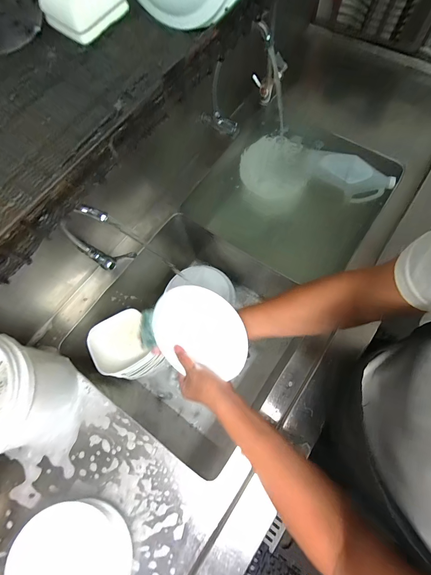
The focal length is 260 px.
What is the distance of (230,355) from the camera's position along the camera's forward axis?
0.461m

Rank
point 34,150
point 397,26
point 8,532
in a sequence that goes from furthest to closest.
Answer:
point 397,26 > point 8,532 > point 34,150

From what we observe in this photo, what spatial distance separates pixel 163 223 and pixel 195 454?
2.351 ft

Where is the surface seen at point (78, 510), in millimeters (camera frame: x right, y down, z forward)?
(-250, 414, 487)

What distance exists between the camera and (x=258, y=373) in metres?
0.956

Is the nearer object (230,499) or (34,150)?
(34,150)

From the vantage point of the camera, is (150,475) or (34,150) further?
(150,475)

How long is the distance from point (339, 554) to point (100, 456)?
1.594 ft

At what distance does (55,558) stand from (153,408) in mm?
403

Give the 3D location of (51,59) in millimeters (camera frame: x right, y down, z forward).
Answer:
(-176, -246, 302)

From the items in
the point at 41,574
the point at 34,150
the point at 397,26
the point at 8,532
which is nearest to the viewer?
the point at 34,150

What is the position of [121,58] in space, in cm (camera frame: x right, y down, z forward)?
(-10.4, -25.7, 30.8)

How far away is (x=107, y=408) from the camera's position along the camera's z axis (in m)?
0.594

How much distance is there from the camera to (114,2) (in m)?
0.308

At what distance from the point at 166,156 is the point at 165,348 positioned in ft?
1.934

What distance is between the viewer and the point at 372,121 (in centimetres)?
105.0

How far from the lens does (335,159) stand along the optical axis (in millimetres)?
742

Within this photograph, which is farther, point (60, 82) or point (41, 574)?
point (41, 574)

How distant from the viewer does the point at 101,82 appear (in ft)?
0.972

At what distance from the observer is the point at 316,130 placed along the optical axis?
761mm

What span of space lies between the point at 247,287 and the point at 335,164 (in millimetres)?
472

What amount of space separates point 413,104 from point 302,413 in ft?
3.540

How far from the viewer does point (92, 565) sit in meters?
0.479
